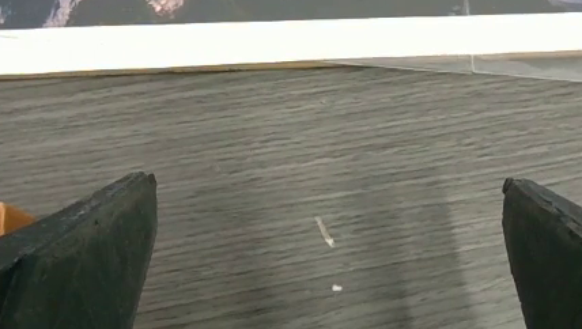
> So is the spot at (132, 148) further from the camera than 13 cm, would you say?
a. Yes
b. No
a.
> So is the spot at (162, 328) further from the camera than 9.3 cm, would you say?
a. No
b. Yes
b.
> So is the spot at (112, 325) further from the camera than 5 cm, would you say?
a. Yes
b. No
a.
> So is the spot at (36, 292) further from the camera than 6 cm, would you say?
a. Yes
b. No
a.
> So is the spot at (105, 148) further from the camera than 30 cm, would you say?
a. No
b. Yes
a.
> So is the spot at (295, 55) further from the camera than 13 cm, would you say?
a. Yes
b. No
a.
